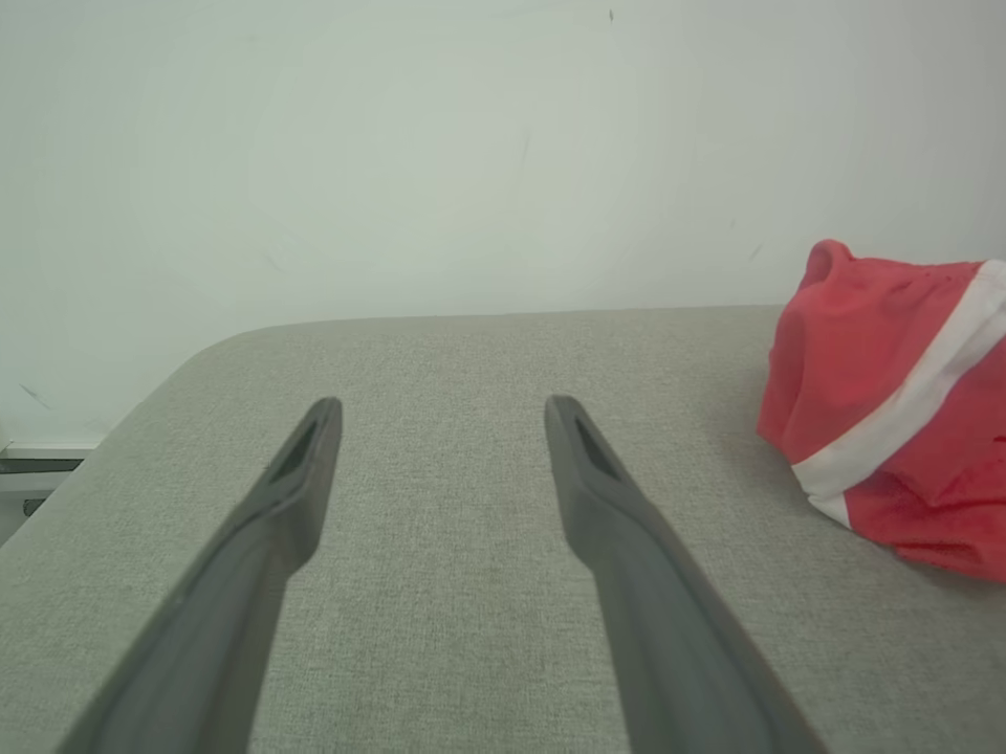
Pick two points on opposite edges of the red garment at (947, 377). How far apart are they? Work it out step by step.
Real size ≈ 12.8 cm
Opposite edges: (925, 562), (962, 263)
Apparent size = √((962 − 925)² + (562 − 263)²) = 301 px
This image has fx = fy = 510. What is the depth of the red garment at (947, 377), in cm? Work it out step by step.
Depth = focal length × real size / apparent size = 510 × 12.8 / 301 = 21.7 cm
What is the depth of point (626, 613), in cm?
7.1
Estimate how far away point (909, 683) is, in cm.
18.4
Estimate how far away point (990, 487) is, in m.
0.203
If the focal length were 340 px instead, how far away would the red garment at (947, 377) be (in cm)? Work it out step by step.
Depth = focal length × real size / apparent size = 340 × 12.8 / 301 = 14.5 cm
